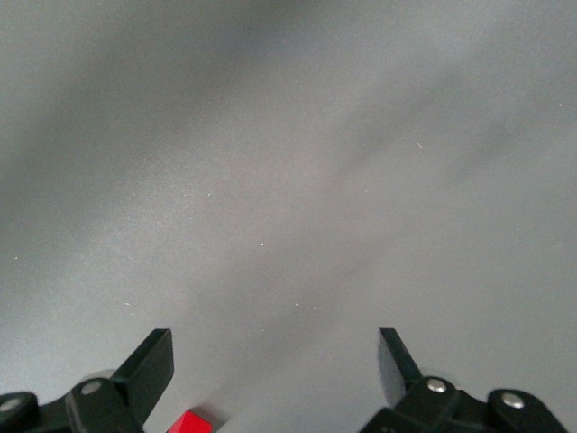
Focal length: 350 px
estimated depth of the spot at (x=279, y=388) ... 36.4 cm.
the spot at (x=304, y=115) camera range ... 28.0 cm.
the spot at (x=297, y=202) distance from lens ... 30.2 cm.
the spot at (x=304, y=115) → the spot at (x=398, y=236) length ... 13.4 cm.
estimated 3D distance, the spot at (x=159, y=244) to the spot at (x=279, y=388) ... 19.4 cm.
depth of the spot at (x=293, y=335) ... 34.4 cm.
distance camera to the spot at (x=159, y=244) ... 31.6 cm.
